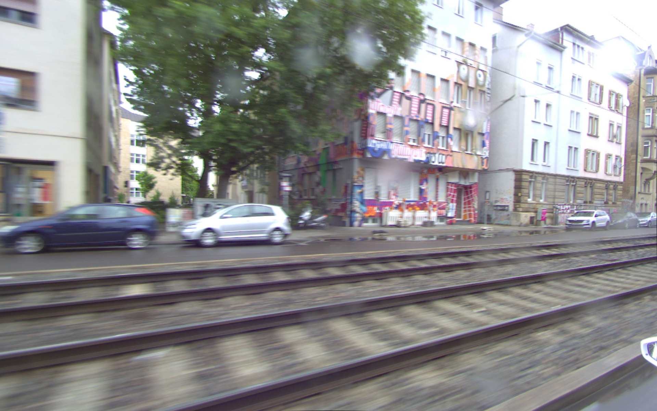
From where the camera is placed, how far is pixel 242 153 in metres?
18.7

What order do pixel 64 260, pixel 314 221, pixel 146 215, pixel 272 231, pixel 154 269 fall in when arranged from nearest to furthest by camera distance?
pixel 154 269, pixel 64 260, pixel 146 215, pixel 272 231, pixel 314 221

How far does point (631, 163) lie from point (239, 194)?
47.9 metres

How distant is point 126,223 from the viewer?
1080 cm

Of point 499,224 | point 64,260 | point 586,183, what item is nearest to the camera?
point 64,260

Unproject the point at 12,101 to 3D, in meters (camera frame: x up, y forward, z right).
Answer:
(4.05, 13.41, -12.69)

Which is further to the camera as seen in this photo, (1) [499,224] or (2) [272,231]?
(1) [499,224]

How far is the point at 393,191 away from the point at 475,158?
812cm

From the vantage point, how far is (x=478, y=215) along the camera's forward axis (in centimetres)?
3106

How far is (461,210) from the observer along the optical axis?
28769 mm

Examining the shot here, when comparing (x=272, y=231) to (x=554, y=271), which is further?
(x=272, y=231)

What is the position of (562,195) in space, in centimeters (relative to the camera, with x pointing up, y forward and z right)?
(111, 3193, 2196)

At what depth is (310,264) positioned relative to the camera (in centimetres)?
782

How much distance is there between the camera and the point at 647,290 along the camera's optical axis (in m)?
6.00

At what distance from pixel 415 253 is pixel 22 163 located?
16.2 m

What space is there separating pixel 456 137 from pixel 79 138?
23452 millimetres

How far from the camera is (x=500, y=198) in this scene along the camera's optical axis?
29402 millimetres

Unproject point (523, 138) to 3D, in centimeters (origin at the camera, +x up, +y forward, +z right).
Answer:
(550, 2797, 1599)

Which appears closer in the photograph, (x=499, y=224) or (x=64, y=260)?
(x=64, y=260)

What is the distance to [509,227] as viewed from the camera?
947 inches

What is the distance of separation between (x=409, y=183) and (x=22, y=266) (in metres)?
21.7

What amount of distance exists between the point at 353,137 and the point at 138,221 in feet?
46.7

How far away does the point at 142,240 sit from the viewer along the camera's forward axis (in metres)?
11.0
